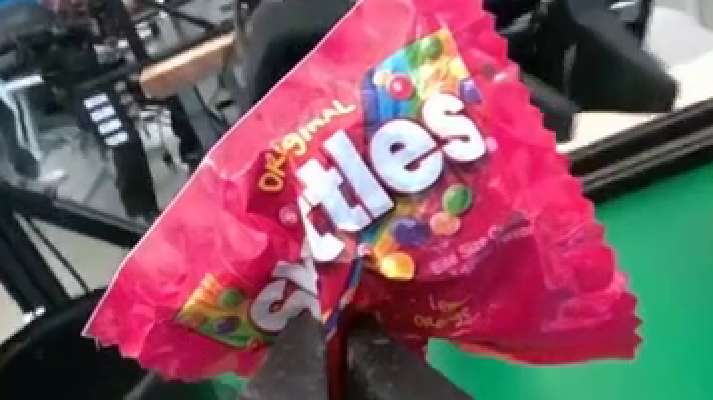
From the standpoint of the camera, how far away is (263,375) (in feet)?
0.26

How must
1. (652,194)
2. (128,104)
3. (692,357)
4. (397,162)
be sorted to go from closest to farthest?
(397,162) < (692,357) < (652,194) < (128,104)

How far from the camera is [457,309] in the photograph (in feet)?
0.35

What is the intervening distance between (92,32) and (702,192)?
71.41 inches

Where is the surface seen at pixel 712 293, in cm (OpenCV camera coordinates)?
(23.8, 6.5, 47.0)

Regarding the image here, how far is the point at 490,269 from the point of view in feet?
0.35

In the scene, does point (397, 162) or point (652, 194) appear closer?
point (397, 162)

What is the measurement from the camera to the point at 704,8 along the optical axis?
413mm

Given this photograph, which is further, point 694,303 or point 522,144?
point 694,303

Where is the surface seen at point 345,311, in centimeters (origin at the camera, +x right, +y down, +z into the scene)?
(-0.2, 1.8, 10.5)

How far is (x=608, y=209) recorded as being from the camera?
0.58 metres

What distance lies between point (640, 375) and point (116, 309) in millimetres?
396

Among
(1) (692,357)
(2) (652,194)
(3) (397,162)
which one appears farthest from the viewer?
(2) (652,194)

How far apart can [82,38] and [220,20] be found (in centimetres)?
43.6

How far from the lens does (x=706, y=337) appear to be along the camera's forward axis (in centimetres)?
43.9

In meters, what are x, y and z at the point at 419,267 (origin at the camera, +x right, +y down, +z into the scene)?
(0.010, 0.011, 0.104)

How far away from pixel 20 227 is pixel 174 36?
1526 millimetres

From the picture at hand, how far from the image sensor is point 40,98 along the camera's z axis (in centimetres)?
189.3

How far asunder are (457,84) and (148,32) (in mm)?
2082

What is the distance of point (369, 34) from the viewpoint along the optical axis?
113 millimetres

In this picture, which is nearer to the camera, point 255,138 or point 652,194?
point 255,138

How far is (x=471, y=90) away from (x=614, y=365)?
1.265 feet

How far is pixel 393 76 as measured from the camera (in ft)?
0.35
